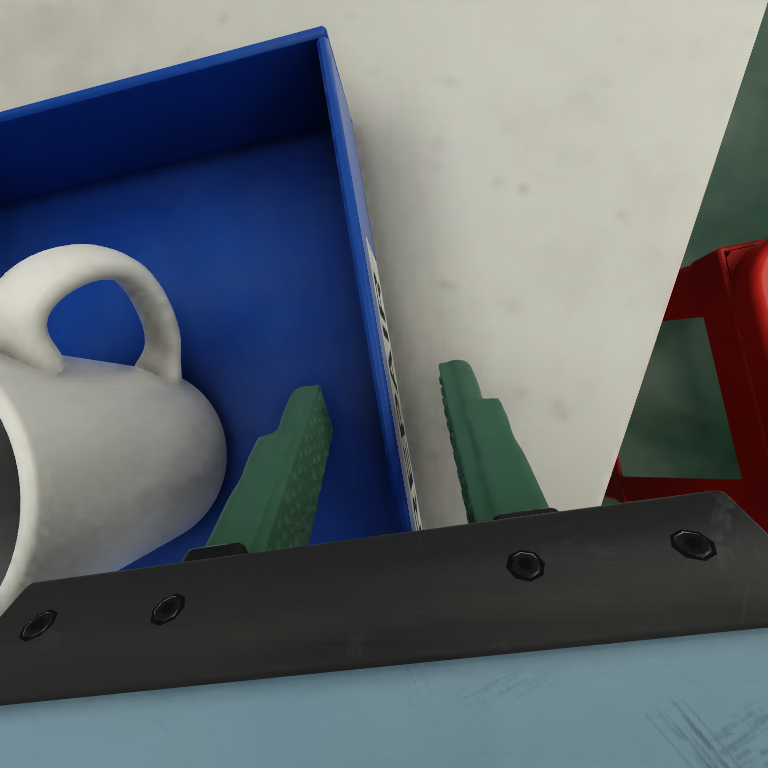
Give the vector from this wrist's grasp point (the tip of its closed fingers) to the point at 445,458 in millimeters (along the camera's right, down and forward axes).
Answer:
(26, 27, 28)

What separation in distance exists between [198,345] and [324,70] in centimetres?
11.8

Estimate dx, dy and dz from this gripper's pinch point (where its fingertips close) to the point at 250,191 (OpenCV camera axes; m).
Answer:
(-0.060, -0.091, 0.039)

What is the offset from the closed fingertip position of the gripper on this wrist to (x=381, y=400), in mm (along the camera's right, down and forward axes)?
(-1, 0, -19)

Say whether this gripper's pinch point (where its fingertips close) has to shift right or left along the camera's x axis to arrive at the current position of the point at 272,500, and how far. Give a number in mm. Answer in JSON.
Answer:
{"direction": "left", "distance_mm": 26}

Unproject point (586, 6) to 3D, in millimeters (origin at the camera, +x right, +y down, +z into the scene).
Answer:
(87, -162, 182)

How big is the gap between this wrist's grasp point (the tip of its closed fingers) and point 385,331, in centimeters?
2.6

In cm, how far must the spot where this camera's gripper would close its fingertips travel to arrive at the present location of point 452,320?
5.3

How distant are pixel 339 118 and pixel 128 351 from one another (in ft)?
0.447

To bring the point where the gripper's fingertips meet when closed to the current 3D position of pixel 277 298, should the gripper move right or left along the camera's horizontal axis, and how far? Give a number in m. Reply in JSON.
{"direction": "left", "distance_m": 0.047}

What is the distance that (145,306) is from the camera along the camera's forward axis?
5.84 inches

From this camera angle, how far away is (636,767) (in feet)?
0.118

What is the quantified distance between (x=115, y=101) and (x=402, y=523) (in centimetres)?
18.0

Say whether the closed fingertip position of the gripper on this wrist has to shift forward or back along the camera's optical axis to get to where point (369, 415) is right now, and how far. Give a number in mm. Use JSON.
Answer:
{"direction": "forward", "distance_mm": 28}

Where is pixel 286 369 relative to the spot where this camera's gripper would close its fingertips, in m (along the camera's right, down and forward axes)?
(-0.042, -0.011, 0.033)

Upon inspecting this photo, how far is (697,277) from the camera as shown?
1.455 feet

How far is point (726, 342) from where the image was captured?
419mm

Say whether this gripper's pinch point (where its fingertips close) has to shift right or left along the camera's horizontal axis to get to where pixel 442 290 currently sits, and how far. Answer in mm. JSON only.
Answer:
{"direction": "right", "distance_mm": 25}

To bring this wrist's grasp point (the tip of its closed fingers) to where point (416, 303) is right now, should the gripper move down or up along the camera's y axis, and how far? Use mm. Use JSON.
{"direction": "up", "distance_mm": 40}

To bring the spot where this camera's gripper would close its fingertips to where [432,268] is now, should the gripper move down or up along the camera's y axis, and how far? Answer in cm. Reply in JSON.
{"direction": "up", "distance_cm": 5.5}
